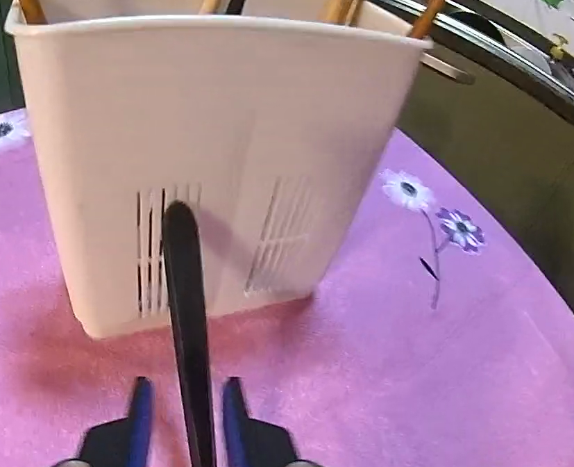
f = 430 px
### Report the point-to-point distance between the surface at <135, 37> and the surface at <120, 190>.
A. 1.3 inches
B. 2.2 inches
B

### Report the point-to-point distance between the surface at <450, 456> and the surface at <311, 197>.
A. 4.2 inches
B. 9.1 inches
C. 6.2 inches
C

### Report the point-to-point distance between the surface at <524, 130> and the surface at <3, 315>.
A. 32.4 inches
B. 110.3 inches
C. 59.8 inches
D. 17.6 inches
A

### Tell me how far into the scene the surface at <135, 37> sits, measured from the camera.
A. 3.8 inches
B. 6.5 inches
A

